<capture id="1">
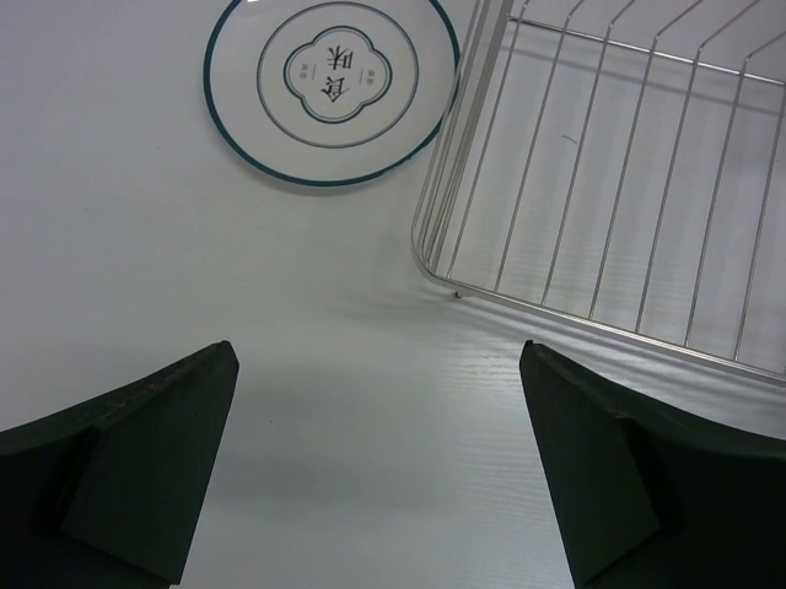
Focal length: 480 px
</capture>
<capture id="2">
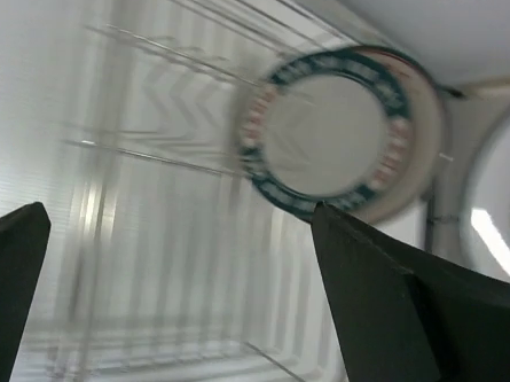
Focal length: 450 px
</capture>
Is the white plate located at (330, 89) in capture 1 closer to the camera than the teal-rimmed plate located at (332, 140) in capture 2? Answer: Yes.
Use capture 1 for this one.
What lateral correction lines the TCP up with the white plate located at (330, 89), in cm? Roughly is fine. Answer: Left by 4 centimeters.
